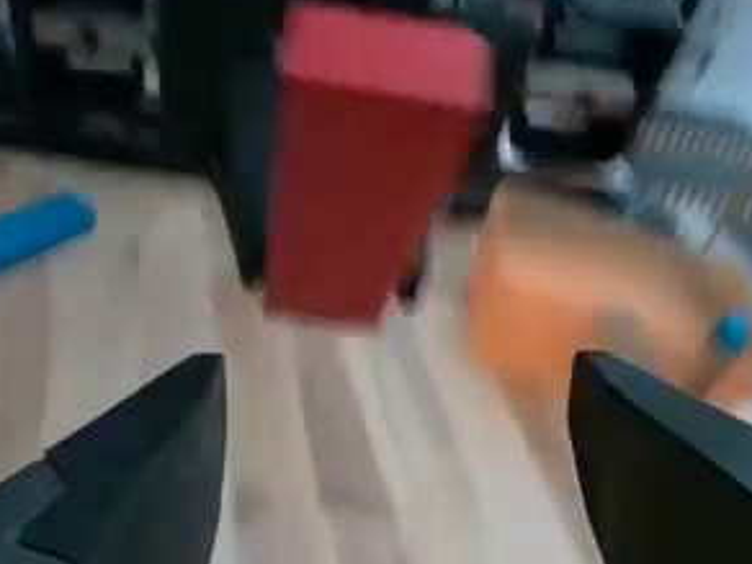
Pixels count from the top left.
Input: What's the solid red block at x=387, y=75's width?
Output: About 3.0 centimetres, judging by the image.
